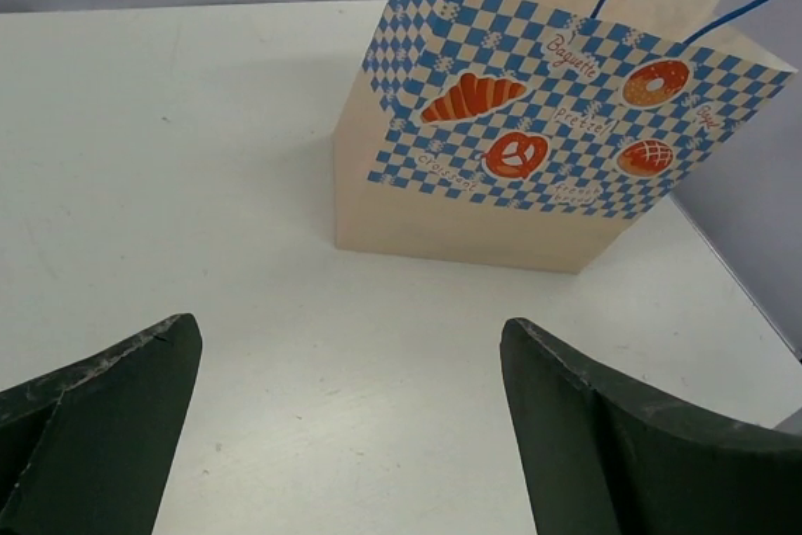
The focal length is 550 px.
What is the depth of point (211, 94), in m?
0.589
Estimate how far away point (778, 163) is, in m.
0.663
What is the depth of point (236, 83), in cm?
60.8
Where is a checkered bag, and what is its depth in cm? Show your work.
Position in the image: (513, 127)
Endpoints: (350, 98), (768, 98)
Span in pixels = 768 − 350 = 418 px
Real span ≈ 33.4 cm
Distance from the camera = focal length × real span / span in pixels = 550 × 33.4 / 418 = 43.9 cm
